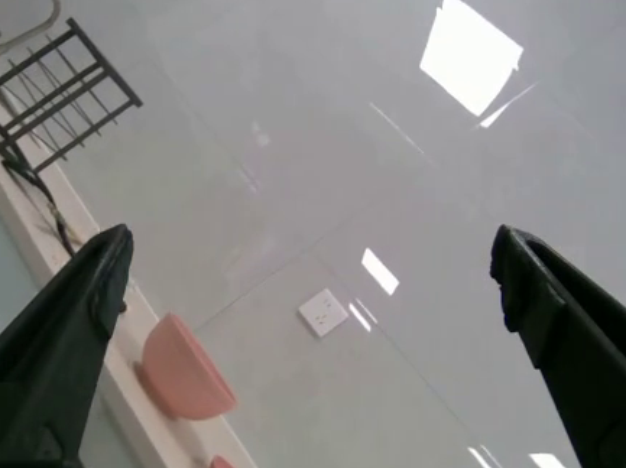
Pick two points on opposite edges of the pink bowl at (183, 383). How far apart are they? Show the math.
Real size ≈ 12.2 cm
Edge pixels: (150, 335), (208, 418)
Apparent size = sqrt((208 - 150)^2 + (418 - 335)^2) = 101 px
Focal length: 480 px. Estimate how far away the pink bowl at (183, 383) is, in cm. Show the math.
Depth = focal length * real size / apparent size = 480 * 12.2 / 101 = 58.0 cm
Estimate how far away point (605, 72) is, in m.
1.32
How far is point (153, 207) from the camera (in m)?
1.21
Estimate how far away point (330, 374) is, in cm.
104.5
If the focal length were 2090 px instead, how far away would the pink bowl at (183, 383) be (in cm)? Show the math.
Depth = focal length * real size / apparent size = 2090 * 12.2 / 101 = 252.5 cm
